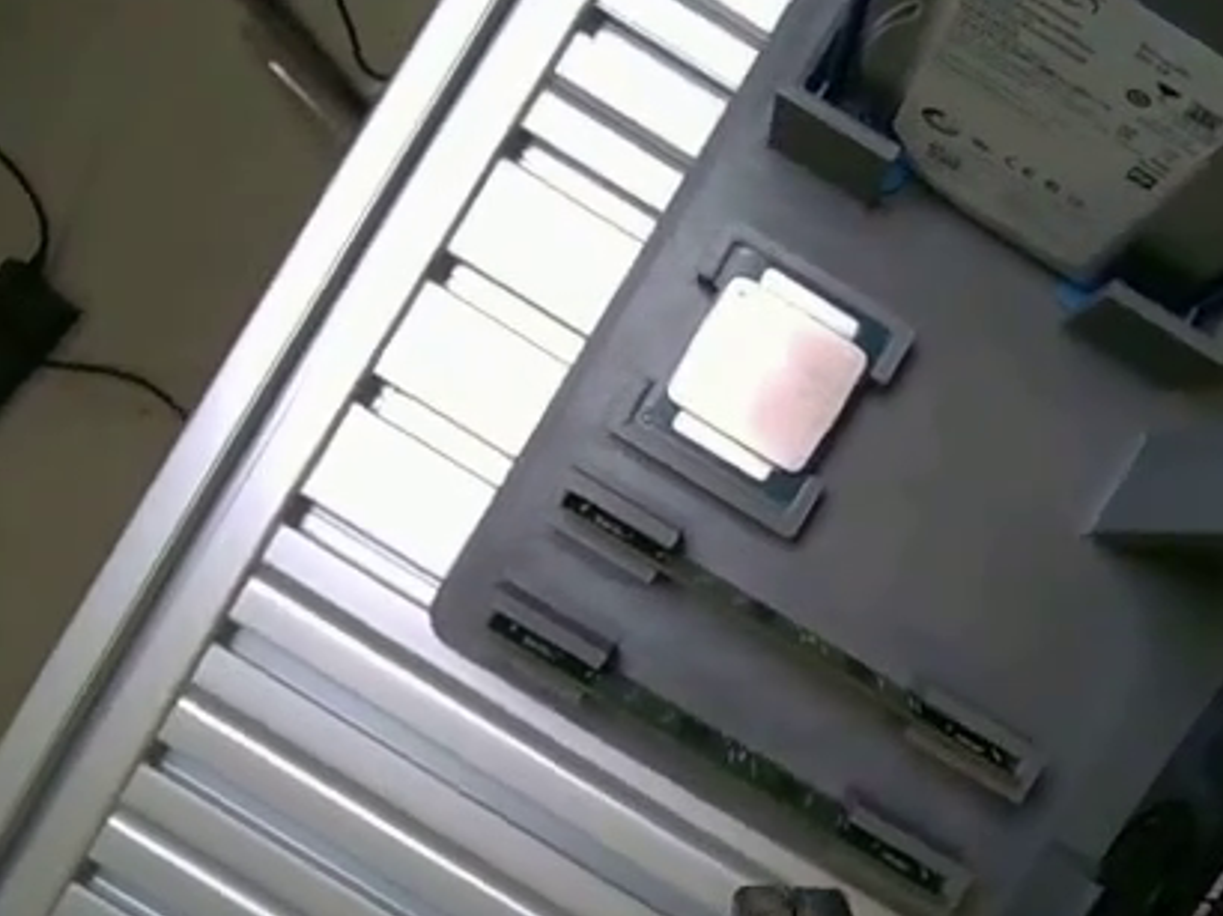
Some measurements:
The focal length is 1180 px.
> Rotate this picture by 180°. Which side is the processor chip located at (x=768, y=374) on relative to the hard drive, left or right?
Right
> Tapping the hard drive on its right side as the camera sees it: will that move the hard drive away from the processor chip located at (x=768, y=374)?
No
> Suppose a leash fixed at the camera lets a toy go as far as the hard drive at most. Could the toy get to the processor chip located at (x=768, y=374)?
No
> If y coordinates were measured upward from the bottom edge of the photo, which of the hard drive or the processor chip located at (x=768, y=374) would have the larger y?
The hard drive
